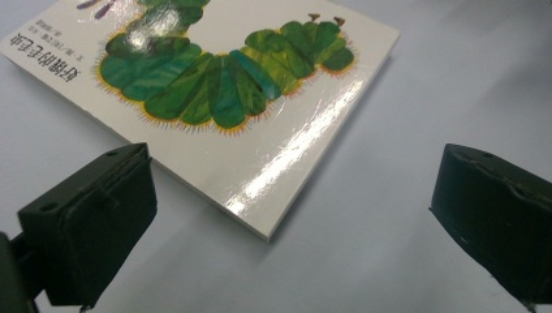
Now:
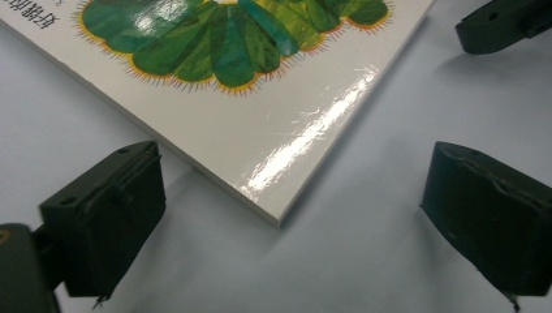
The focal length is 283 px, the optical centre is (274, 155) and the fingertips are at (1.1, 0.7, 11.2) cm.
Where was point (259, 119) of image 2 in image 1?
[250, 154]
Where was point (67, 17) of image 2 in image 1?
[87, 71]
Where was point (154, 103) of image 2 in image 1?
[164, 144]
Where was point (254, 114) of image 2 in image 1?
[246, 150]
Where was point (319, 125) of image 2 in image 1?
[299, 157]
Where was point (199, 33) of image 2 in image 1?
[199, 81]
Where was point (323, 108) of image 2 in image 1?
[302, 143]
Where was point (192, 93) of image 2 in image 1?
[194, 134]
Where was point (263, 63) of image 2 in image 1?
[252, 107]
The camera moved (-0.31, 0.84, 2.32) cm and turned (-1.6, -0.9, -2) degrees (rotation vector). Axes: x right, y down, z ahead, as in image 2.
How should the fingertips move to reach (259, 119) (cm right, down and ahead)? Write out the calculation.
Match in image 1: (250, 154)
Lens distortion: small
Corrected for the turn = (250, 154) rotated by (1.6, 0.9, 2) degrees = (255, 145)
Disparity in y = 145 - 119 = 26 px
Pixels from centre = 145 - 155 = -10 px
Depth = (focal length * move down - pixels from centre * move ahead) / disparity = (283 * 0.84 - (-10) * 2.32) / 26 = (237.72 - (-23.2)) / 26 = 260.92 / 26 = 10.0 cm
Right of the camera = (x - centre x) * depth / focal length = (259 - 274) * 10.0 / 283 = -0.5 cm
Down from the camera = (y - centre y) * depth / focal length = (119 - 155) * 10.0 / 283 = -1.3 cm
From the fingertips = (right, down, depth) - fingertips = (-0.5, -1.3, 10.0) - (1.1, 0.7, 11.2) = (-1.6, -2.0, -1.2) cm
If I closed now, would that point be between the fingertips? no
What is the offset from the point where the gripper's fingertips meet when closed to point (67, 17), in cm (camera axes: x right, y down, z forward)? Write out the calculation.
Match in image 1: (87, 71)
Lens distortion: small
Corrected for the turn = (87, 71) rotated by (1.6, 0.9, 2) degrees = (95, 57)
Disparity in y = 57 - 17 = 40 px
Pixels from centre = 57 - 155 = -98 px
Depth = (focal length * move down - pixels from centre * move ahead) / disparity = (283 * 0.84 - (-98) * 2.32) / 40 = (237.72 - (-227.36)) / 40 = 465.08 / 40 = 11.6 cm
Right of the camera = (x - centre x) * depth / focal length = (67 - 274) * 11.6 / 283 = -8.5 cm
Down from the camera = (y - centre y) * depth / focal length = (17 - 155) * 11.6 / 283 = -5.7 cm
From the fingertips = (right, down, depth) - fingertips = (-8.5, -5.7, 11.6) - (1.1, 0.7, 11.2) = (-9.6, -6.4, 0.4) cm
If I closed now, would that point be between the fingertips? no
